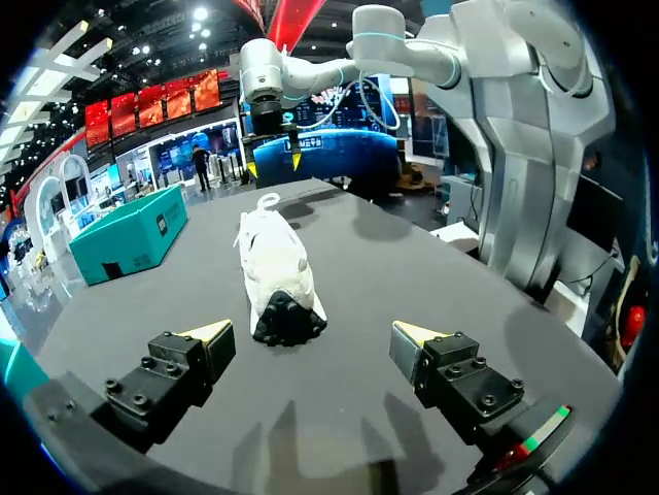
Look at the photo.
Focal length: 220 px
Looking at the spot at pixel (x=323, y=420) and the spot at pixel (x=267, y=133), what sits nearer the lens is the spot at pixel (x=323, y=420).
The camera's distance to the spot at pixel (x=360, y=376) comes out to 18.3 cm.
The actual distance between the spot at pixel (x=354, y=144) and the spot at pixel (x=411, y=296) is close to 236.0 cm.
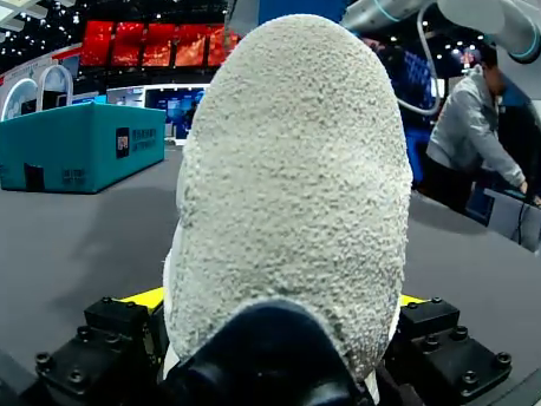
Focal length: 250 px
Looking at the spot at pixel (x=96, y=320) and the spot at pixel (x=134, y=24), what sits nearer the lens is the spot at pixel (x=96, y=320).
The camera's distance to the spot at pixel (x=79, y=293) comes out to 12.2 cm.
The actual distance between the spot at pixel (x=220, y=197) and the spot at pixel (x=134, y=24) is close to 714.1 cm.
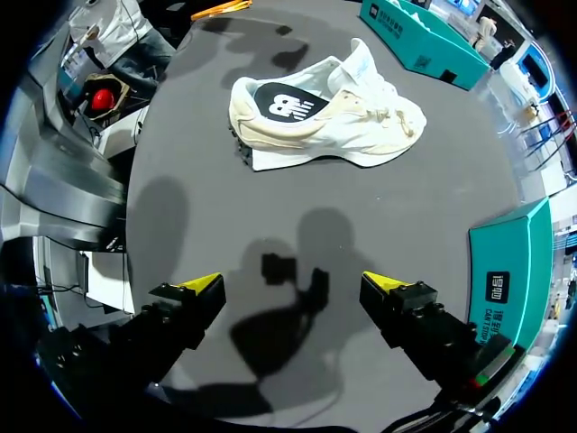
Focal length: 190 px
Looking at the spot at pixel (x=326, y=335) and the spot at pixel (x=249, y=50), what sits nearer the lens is the spot at pixel (x=326, y=335).
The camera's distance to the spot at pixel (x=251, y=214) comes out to 24.9 cm.
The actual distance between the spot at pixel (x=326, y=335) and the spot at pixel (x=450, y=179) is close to 33.3 cm.
